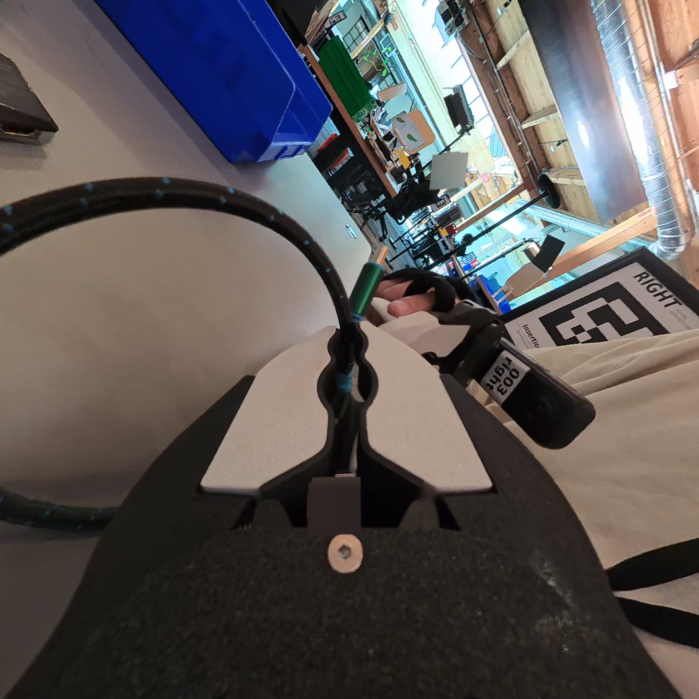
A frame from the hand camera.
The scene depth at the white table at [151, 359] is 6 inches.
Between the point at [432, 304] and the blue bin at [219, 75], the greater distance from the camera belongs to the blue bin at [219, 75].
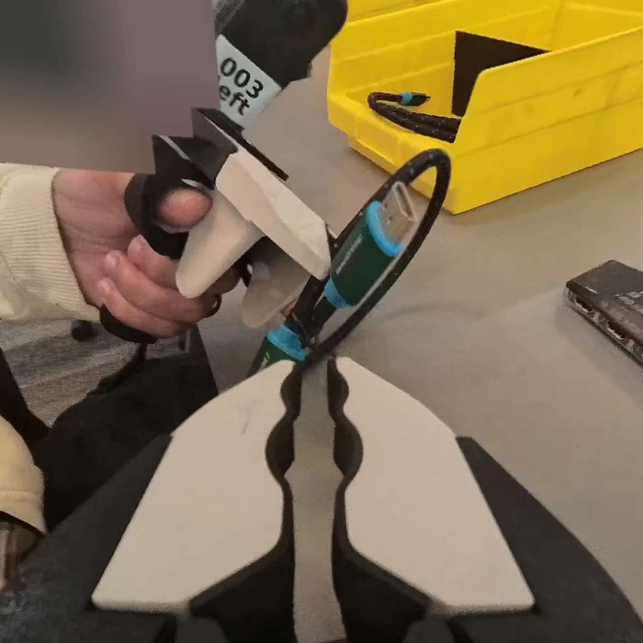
The scene depth at the yellow bin at [559, 62] is 13 inches.
Between the grey tabletop at [587, 497] and the point at [165, 527], the greater distance from the camera belongs to the grey tabletop at [587, 497].
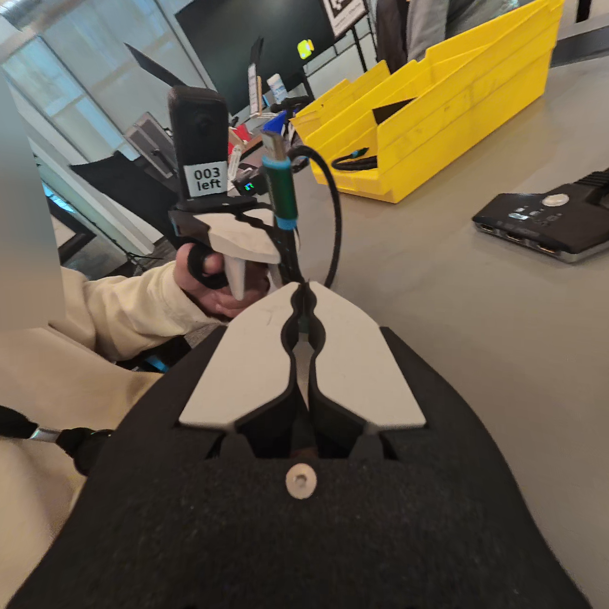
The scene depth at the yellow bin at [428, 112] is 12 inches.
Between the green plug at [281, 191] and the point at [416, 5], the greater distance from the camera belongs to the point at [416, 5].
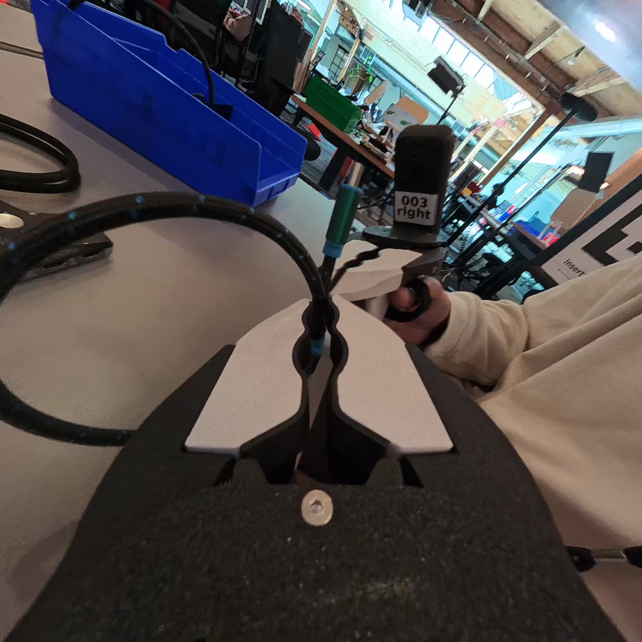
The scene depth at the blue bin at [167, 114] is 12 inches.
Between the point at [62, 348] and the point at [547, 439], the greater distance from the camera belongs to the point at [547, 439].
